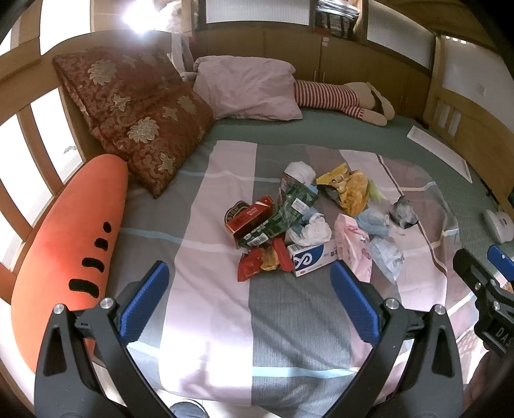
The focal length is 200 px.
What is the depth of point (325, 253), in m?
0.300
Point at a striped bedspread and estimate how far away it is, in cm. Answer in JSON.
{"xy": [275, 341], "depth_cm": 22.3}
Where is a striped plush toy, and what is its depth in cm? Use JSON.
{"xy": [359, 100], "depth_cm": 84.8}
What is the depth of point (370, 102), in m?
0.836
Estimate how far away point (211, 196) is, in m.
0.429
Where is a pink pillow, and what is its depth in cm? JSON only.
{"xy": [245, 87], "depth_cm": 73.5}
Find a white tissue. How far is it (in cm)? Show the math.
Location: (298, 170)
Opposite edges: (288, 164), (313, 179)
Span in pixels = √((313 - 288)² + (179 - 164)²) = 29 px
Real span ≈ 6.4 cm
Distance = focal length × real span / span in pixels = 200 × 6.4 / 29 = 44.1 cm
